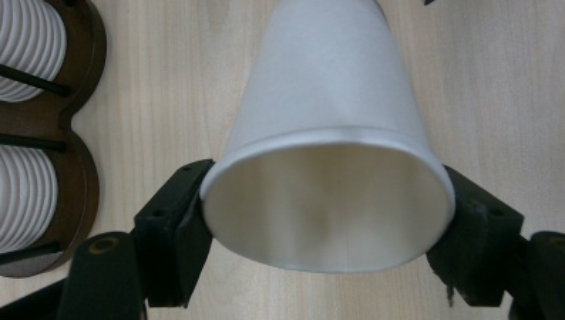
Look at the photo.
holder in frame = yes
camera depth of the spot at [87, 199] = 19.9 centimeters
